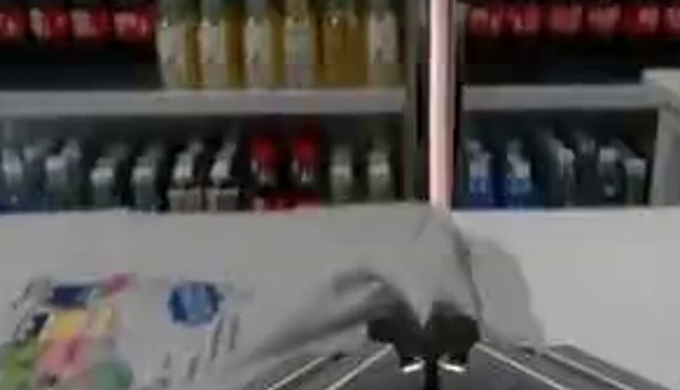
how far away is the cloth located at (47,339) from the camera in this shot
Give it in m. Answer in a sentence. I'd say 0.47 m.
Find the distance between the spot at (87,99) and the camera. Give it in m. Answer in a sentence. That's 1.36 m.
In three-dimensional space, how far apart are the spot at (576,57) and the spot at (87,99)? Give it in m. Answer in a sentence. My estimate is 0.87 m.
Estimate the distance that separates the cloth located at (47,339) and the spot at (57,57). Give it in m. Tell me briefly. roughly 1.02 m
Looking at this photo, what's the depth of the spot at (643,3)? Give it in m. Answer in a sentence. The depth is 1.32 m.
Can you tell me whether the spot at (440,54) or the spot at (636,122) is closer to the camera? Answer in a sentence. The spot at (440,54) is nearer the lens.
